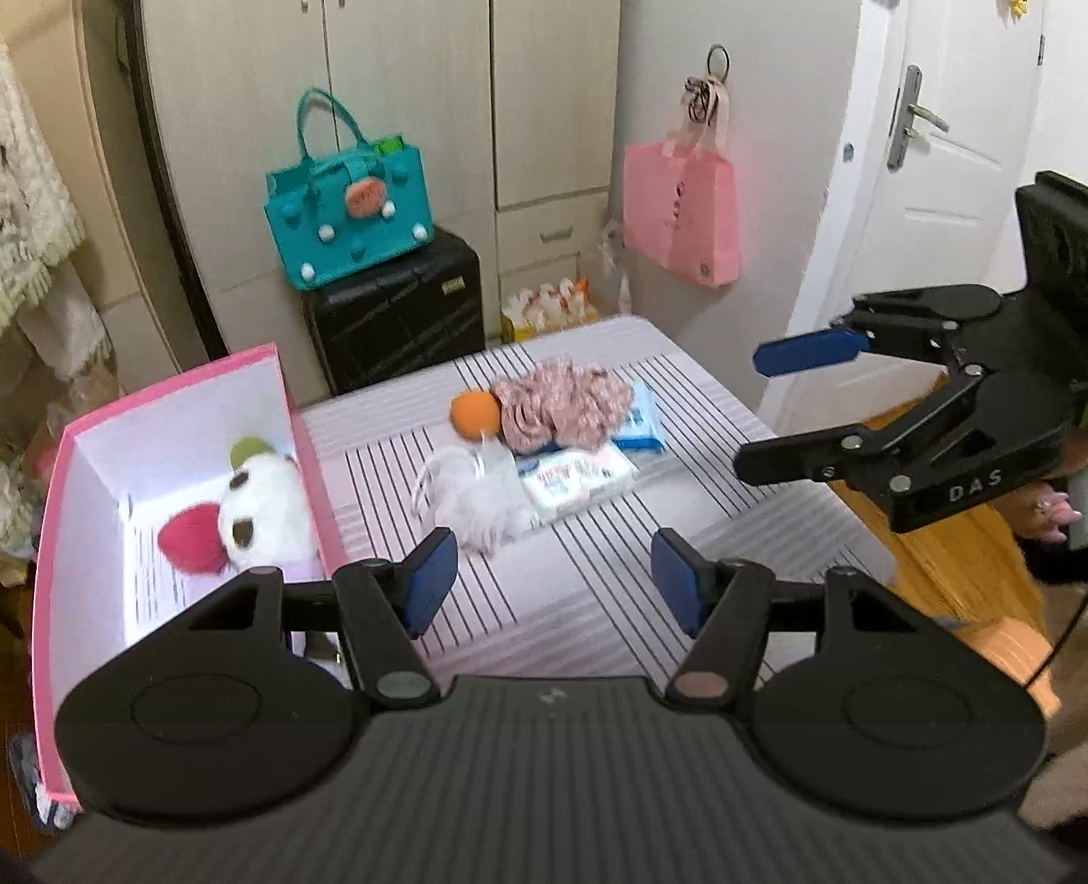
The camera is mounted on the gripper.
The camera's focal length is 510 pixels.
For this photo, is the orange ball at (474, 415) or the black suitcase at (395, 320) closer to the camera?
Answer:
orange ball
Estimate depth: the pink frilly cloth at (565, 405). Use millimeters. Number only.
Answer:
377
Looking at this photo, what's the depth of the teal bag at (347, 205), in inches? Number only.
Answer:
29.9
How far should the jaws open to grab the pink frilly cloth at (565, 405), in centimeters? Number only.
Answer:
10.3
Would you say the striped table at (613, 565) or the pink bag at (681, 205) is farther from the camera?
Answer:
pink bag
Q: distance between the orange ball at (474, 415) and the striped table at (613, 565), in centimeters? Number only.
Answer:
15.8
